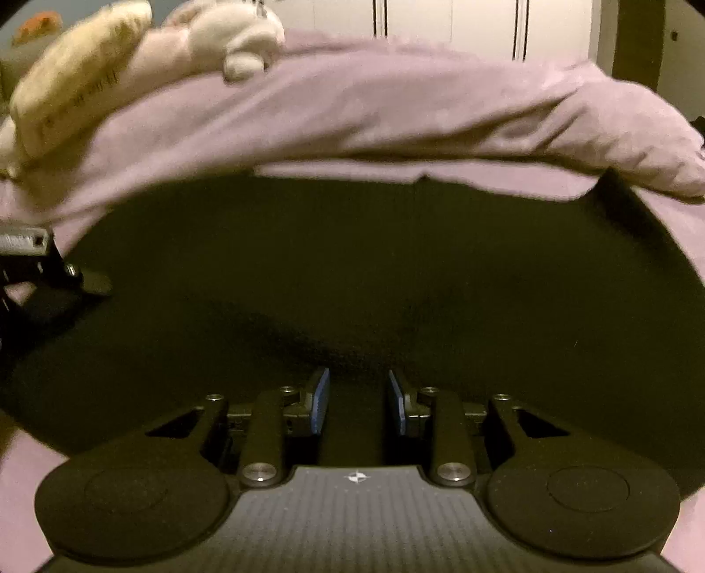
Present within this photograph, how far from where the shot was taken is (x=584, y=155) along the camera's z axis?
354 mm

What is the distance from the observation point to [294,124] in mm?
377

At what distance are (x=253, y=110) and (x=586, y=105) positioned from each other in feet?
1.570

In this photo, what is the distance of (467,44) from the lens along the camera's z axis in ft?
4.413

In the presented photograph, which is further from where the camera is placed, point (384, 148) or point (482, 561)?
point (384, 148)

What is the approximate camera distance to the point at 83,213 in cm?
37.2

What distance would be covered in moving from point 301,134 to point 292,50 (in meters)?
0.430

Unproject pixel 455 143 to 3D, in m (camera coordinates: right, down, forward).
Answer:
(0.126, -0.200, 0.382)

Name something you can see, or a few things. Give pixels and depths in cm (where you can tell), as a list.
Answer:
- rolled mauve duvet (396, 115): 37.5 cm
- garment (352, 264)

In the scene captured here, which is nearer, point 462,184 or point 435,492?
point 435,492

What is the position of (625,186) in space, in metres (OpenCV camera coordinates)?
(0.240, -0.099, 0.210)

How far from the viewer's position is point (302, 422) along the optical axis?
8.9 centimetres

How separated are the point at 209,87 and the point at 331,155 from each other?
24.3 centimetres

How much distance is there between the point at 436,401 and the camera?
0.089 m

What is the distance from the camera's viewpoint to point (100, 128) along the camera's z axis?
1.170 ft

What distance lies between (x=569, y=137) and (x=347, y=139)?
31.2 cm

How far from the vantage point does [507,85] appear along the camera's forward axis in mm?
361
